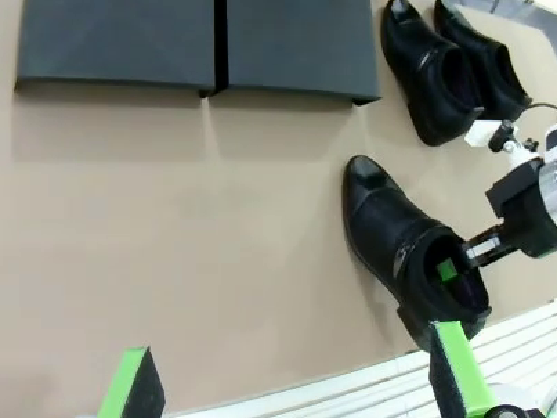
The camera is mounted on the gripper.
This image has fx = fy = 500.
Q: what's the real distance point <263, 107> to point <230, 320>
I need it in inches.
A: 10.6
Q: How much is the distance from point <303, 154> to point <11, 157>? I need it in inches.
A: 13.8
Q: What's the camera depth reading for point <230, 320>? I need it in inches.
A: 20.8
